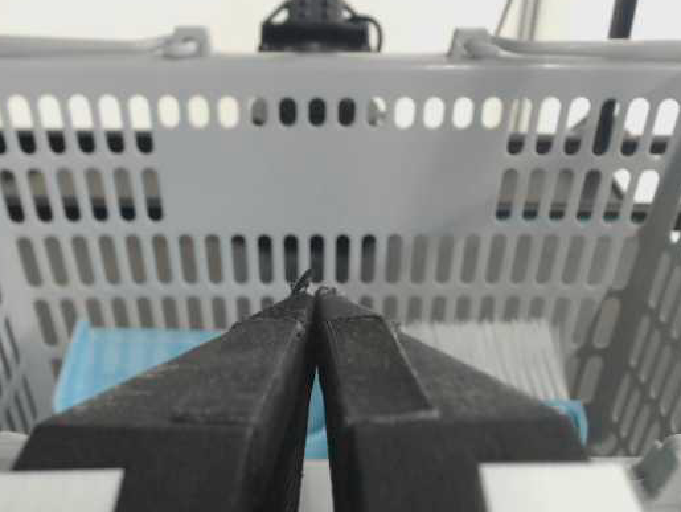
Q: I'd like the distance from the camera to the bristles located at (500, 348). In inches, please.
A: I'd say 19.7 in.
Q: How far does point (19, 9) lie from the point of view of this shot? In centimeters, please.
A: 124.3 cm.
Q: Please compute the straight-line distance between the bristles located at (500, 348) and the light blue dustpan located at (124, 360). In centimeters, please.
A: Looks like 22.1 cm.
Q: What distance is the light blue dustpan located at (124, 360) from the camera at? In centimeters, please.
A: Close to 48.5 cm.
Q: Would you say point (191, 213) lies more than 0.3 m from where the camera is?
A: yes
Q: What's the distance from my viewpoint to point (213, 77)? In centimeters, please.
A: About 46.4 cm from the camera.
